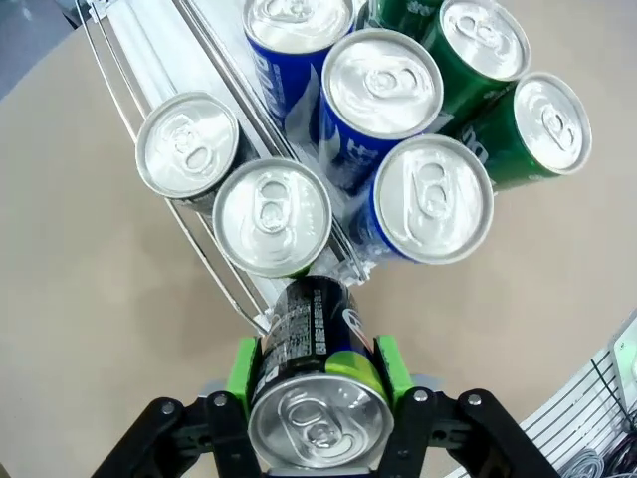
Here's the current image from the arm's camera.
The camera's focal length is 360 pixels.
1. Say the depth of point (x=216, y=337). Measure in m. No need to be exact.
0.28
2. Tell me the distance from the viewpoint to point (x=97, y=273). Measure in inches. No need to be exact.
11
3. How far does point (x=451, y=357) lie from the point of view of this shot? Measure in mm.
285
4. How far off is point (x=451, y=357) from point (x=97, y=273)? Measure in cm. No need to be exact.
32
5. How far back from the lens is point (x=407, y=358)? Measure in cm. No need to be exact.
28
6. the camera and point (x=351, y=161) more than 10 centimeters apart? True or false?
true
